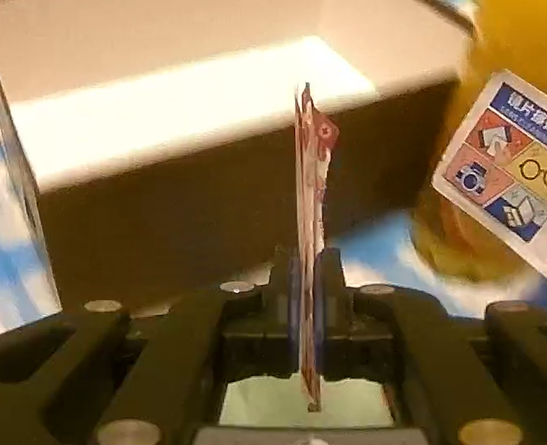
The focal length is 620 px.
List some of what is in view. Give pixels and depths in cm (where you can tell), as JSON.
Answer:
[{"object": "open brown box", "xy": [196, 157], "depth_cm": 30.4}, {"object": "thin red-and-white packet", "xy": [311, 165]}]

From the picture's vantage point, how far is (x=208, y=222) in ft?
1.122

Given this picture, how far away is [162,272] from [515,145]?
0.714 ft

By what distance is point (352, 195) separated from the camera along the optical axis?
40.1 centimetres

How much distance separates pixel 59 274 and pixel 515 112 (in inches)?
9.21

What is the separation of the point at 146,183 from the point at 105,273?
0.062 meters

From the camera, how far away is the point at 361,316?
11.0 cm

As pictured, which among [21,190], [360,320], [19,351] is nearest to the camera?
[19,351]

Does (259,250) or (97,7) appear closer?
(259,250)

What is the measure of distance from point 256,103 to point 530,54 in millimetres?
281

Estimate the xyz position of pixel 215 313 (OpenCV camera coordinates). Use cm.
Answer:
(-1.0, 1.5, 10.2)

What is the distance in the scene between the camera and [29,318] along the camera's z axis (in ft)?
1.165

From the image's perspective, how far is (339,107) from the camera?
336mm

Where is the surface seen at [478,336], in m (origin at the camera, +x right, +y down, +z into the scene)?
(0.032, 0.019, 0.093)

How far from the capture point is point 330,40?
1.991 ft

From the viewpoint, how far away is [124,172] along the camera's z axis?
28.7 cm

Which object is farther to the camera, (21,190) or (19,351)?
(21,190)

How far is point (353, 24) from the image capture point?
56.7 centimetres
